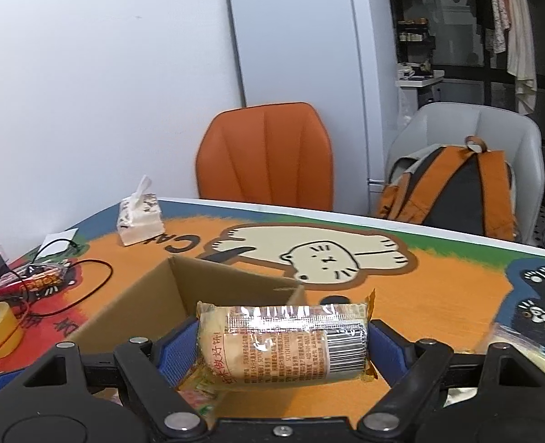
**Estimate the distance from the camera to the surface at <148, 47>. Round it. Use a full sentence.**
The range from the camera to the surface at <148, 47> is 0.92 meters.

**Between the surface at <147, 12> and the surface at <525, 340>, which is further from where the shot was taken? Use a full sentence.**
Comparing the surface at <147, 12> and the surface at <525, 340>, the more distant object is the surface at <147, 12>.

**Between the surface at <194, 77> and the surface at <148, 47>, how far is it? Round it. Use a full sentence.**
Going straight from the surface at <148, 47> to the surface at <194, 77> covers 0.22 meters.

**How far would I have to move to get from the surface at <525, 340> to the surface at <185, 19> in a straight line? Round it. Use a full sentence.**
The surface at <185, 19> lies at a distance from the surface at <525, 340> of about 1.26 meters.

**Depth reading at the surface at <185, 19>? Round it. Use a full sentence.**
From where the picture was taken, the surface at <185, 19> is about 1.02 meters away.

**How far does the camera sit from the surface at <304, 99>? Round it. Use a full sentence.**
Seen from the camera, the surface at <304, 99> lies at a depth of 1.17 meters.

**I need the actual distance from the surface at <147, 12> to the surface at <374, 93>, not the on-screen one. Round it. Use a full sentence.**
The vector from the surface at <147, 12> to the surface at <374, 93> has a length of 0.79 meters.

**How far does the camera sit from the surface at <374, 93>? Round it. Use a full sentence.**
Seen from the camera, the surface at <374, 93> lies at a depth of 1.05 meters.

